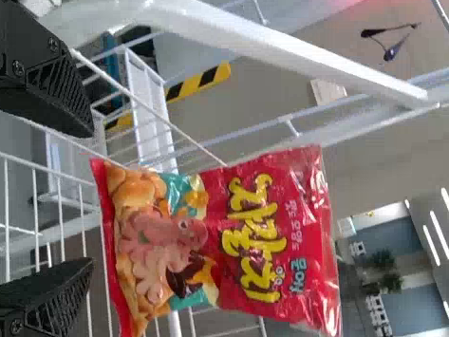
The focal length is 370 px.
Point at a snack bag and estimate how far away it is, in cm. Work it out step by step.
Location: (235, 237)
Edge pixels: (106, 254), (332, 240)
Size in pixels = √((332 - 106)² + (254 - 240)²) = 226 px
Real size ≈ 20.0 cm
Distance = focal length × real size / size in pixels = 370 × 20.0 / 226 = 32.7 cm
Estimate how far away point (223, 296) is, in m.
0.335
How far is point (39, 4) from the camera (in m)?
1.848
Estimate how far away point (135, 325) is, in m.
0.317
